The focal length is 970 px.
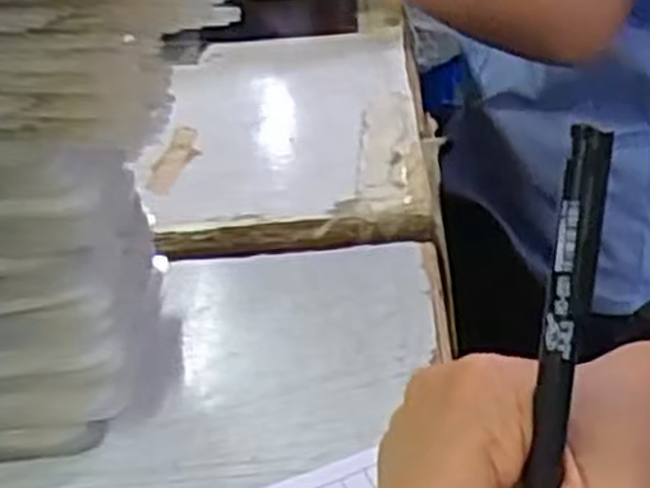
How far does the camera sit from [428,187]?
0.468m

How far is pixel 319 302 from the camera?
0.402m

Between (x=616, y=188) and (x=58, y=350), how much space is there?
669 mm

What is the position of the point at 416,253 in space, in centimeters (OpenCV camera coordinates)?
(4.1, 0.4, 42.6)

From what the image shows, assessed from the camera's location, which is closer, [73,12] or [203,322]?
[73,12]

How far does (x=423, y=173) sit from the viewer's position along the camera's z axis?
0.481 metres

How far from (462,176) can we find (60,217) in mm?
667

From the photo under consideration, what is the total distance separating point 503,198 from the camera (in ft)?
3.123

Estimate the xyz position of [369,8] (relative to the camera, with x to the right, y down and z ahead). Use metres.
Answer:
(0.037, -0.180, 0.754)

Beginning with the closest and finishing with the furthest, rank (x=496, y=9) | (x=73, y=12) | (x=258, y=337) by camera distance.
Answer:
(x=73, y=12) < (x=258, y=337) < (x=496, y=9)

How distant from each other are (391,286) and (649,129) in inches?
22.23

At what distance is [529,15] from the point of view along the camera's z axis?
68.0 centimetres

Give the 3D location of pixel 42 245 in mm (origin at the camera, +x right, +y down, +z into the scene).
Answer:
(-80, 1, 317)

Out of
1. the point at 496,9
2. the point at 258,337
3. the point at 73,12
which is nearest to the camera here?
the point at 73,12

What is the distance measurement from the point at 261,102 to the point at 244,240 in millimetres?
173

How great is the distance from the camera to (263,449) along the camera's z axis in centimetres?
33.0

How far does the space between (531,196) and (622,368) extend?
705 millimetres

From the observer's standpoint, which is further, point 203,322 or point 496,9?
point 496,9

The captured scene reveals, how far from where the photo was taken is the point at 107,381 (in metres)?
0.334

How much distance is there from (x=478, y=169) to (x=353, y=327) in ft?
1.937

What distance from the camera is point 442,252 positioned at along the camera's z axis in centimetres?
43.8

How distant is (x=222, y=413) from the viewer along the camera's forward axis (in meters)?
0.349
